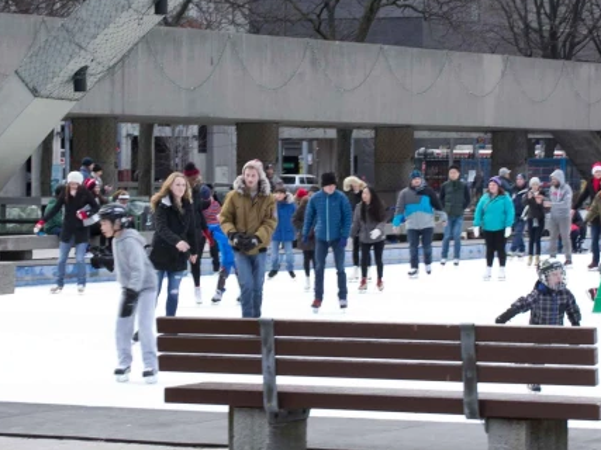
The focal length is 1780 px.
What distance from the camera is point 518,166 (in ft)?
165

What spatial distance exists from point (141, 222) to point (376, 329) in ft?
79.9

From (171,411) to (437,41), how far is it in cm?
6106

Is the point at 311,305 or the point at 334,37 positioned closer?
the point at 311,305

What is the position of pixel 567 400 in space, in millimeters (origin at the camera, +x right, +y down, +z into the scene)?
(1274, 835, 8551)

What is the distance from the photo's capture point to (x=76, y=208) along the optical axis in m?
22.8

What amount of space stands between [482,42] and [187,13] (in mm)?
10826

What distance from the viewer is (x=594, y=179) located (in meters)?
29.2

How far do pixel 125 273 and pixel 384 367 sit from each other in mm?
4590

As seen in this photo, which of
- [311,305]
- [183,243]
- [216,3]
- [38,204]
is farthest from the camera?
[216,3]

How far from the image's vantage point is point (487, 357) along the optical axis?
8783 millimetres

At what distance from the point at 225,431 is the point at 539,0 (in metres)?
50.5

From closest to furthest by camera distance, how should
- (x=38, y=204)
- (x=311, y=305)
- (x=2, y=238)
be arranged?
(x=311, y=305) < (x=2, y=238) < (x=38, y=204)

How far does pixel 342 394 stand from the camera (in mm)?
9114

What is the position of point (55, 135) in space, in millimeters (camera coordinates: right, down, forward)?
(-8490, -3097, 61665)

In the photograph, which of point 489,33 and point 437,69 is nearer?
point 437,69

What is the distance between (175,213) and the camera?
52.8 feet

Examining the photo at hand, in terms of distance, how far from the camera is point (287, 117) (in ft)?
130

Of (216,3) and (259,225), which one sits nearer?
(259,225)

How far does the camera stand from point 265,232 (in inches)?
631

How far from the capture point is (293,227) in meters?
26.0

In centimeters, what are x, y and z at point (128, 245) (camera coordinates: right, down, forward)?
(-127, 15, 1323)

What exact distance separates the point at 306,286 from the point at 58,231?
22.5ft
